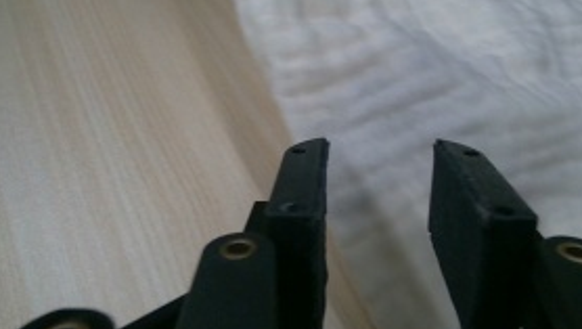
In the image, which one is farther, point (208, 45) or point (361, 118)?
point (208, 45)

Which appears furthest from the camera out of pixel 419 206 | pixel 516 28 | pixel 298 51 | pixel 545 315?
pixel 516 28

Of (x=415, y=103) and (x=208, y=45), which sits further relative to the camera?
(x=208, y=45)

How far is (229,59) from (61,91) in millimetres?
61

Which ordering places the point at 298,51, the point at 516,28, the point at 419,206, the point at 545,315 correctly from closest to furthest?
1. the point at 545,315
2. the point at 419,206
3. the point at 298,51
4. the point at 516,28

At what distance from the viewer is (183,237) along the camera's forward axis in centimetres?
14.2

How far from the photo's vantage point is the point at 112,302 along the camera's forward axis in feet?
0.44

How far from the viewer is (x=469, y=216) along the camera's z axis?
0.238 feet

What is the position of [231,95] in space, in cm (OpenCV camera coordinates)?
(-2.1, -2.5, 16.4)

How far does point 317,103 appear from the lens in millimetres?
133

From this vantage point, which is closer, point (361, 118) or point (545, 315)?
point (545, 315)

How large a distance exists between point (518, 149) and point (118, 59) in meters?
0.14

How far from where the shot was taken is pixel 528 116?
136 millimetres

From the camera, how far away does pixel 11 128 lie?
0.541 ft

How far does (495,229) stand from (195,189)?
4.03 inches

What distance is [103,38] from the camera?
18.1cm

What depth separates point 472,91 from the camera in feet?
0.44

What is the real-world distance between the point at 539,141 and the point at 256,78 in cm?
9.8

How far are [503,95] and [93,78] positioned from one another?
14.4cm

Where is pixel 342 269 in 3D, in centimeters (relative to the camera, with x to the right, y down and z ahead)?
(1.4, 2.9, 12.5)

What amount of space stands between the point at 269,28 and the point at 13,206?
98 mm

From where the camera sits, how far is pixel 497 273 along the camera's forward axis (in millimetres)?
69

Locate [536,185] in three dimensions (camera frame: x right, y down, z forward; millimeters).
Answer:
(74, 6, 130)
